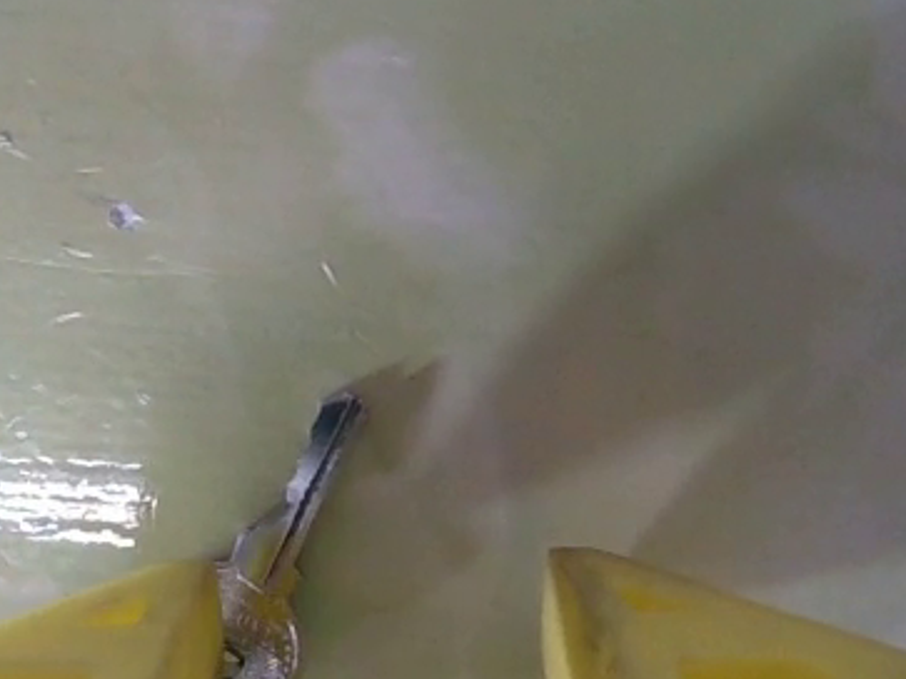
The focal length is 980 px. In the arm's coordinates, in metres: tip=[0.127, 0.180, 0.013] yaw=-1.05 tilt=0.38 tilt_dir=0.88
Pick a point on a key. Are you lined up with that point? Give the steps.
Key: at (260, 575)
Spot straight below the gripper: (390, 573)
Gap right in the image ≈ -0.013 m
Gap up in the image ≈ 0.001 m
Image right, in the arm's axes = (cos(yaw), sin(yaw)) = (cos(-1.05), sin(-1.05)) = (0.498, -0.867)
Image up, in the arm's axes = (-sin(yaw), cos(yaw)) = (0.867, 0.498)
Move = gap right · image right + gap up · image up = -0.013 · (0.498, -0.867) + 0.001 · (0.867, 0.498) = (-0.006, 0.012) m
Target = tip + move = (0.127, 0.180) + (-0.006, 0.012) = (0.121, 0.192) m
Length of the move = √((-0.006)² + 0.012²) = 0.013 m
Lined up (within 0.02 m)? 0.013 < 0.02, so yes
